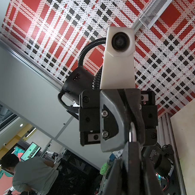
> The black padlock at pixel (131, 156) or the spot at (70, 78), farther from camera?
The spot at (70, 78).
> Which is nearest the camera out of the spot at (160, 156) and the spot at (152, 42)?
The spot at (160, 156).
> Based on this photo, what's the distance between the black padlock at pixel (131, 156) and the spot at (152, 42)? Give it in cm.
Around 64.1 cm.
